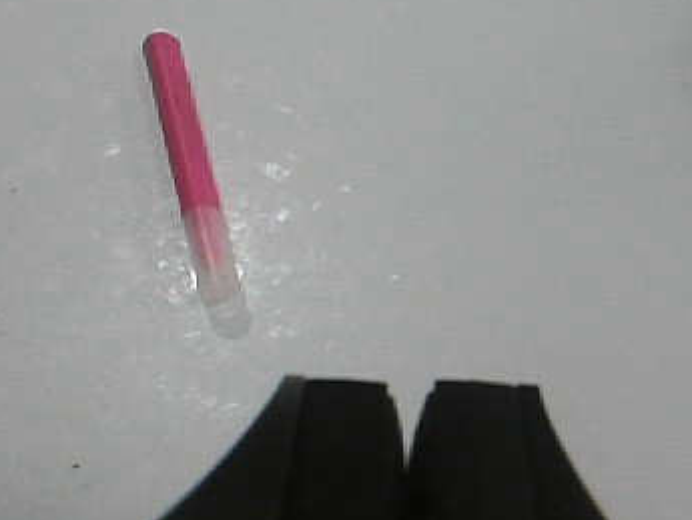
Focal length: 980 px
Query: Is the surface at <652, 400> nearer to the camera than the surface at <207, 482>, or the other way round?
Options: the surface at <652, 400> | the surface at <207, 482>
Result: the surface at <207, 482>
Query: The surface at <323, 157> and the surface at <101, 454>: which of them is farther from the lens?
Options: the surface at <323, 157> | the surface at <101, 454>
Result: the surface at <323, 157>
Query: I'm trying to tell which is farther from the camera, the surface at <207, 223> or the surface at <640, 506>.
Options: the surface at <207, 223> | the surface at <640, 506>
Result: the surface at <207, 223>
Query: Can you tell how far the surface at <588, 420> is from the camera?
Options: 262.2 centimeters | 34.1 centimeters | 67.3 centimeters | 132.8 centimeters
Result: 34.1 centimeters
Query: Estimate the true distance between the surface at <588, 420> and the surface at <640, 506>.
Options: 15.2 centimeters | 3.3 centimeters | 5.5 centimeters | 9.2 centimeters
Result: 3.3 centimeters
